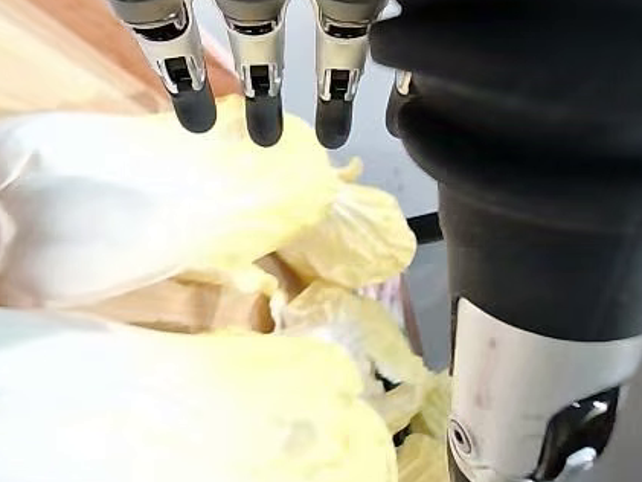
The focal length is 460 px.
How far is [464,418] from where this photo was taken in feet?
0.265

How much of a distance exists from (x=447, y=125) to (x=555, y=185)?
15mm

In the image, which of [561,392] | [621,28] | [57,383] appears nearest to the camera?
[621,28]

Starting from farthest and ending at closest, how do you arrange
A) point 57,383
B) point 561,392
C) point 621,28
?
1. point 57,383
2. point 561,392
3. point 621,28

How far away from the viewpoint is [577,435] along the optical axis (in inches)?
2.91

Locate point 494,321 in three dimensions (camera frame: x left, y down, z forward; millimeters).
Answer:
(-27, 12, 71)

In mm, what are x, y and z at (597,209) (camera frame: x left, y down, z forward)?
(-34, -4, 57)

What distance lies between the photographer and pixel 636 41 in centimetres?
4.9

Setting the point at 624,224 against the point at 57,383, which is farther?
the point at 57,383

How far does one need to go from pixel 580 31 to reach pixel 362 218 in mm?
382

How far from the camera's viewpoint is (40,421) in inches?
4.84

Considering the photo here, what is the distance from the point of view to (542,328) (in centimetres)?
6.7

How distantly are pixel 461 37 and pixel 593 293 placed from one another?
3.8 centimetres

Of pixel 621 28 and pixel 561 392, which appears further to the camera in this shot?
pixel 561 392

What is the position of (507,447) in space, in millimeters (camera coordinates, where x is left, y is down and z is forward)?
(-31, 34, 76)

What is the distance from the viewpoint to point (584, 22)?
50 mm

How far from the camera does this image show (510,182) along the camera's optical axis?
2.33 inches

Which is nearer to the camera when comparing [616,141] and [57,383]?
[616,141]

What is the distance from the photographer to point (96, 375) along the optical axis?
0.462 ft

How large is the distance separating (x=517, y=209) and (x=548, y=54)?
0.061 feet

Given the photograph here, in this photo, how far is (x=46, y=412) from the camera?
0.410 feet

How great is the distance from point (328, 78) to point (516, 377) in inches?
4.75
